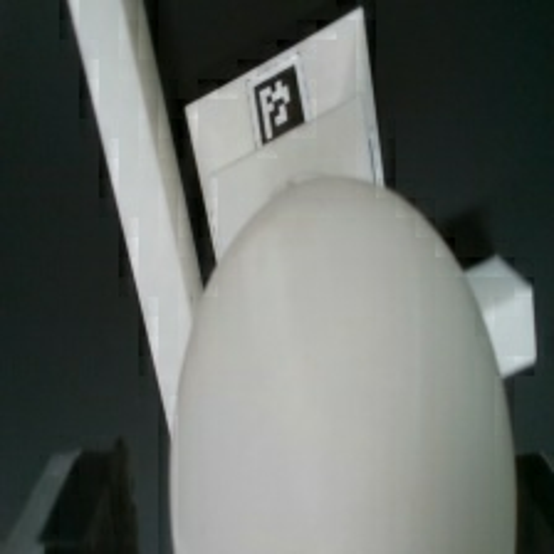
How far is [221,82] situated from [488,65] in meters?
0.130

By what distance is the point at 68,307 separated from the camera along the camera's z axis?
0.206 metres

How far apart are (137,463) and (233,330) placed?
0.177 metres

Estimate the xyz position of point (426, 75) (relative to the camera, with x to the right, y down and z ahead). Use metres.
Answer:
(0.071, -0.054, 0.191)

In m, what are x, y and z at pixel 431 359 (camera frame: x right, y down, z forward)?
(0.024, 0.008, 0.063)

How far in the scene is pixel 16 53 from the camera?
18.5 cm

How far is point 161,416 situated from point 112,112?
9.9 cm

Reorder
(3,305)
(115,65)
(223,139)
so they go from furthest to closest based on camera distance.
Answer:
(3,305) > (223,139) > (115,65)

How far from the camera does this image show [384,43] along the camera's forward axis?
7.40 inches

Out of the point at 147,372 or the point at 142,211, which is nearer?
the point at 142,211

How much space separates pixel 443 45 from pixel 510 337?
0.273ft

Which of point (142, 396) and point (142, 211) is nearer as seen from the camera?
point (142, 211)

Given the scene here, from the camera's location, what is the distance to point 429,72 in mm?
191

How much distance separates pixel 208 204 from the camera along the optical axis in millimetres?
195

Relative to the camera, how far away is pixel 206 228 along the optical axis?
201 millimetres

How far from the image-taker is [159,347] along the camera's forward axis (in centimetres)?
18.2

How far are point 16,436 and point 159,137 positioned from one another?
5.25 inches

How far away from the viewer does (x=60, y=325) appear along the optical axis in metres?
0.207

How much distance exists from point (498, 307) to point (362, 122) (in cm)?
9.2

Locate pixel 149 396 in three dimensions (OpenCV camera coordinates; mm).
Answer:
(-72, 38, 215)

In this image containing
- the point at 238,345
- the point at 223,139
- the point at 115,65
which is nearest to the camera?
the point at 238,345

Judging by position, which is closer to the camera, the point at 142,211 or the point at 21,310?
the point at 142,211

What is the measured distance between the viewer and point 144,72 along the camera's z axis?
16.8cm
